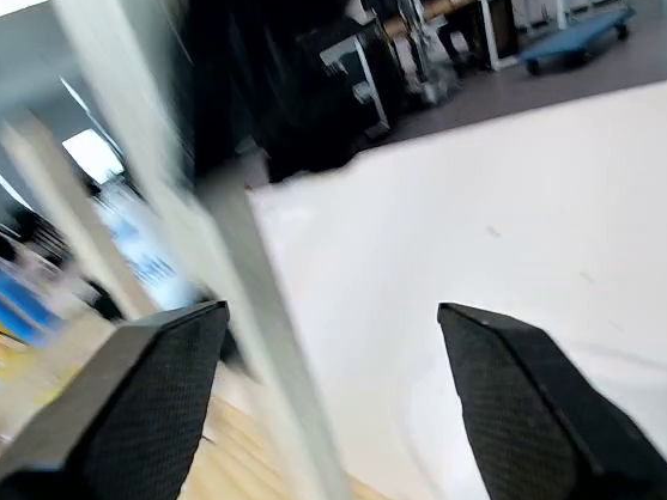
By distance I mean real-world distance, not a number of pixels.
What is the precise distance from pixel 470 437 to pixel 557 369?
0.032 m

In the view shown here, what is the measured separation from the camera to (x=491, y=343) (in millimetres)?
71

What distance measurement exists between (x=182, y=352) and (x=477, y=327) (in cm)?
6.3

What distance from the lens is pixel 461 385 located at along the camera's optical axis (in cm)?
8.7

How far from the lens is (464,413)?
8.5 cm

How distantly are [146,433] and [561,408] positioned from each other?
6.6 centimetres

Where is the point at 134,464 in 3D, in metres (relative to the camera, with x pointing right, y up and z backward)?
(-0.031, -0.033, -0.053)

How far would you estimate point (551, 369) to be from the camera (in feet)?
0.199

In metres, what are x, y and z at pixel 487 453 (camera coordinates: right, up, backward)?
(0.032, -0.042, -0.072)

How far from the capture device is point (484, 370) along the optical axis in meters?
0.074

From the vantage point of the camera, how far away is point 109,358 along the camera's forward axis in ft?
0.201

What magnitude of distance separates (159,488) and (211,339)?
0.113 ft

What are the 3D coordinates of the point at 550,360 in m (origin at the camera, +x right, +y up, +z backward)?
(0.038, -0.019, -0.062)

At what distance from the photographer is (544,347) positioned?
0.065 m

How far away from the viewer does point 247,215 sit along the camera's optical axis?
4.69 inches

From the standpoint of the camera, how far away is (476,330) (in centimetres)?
7.9
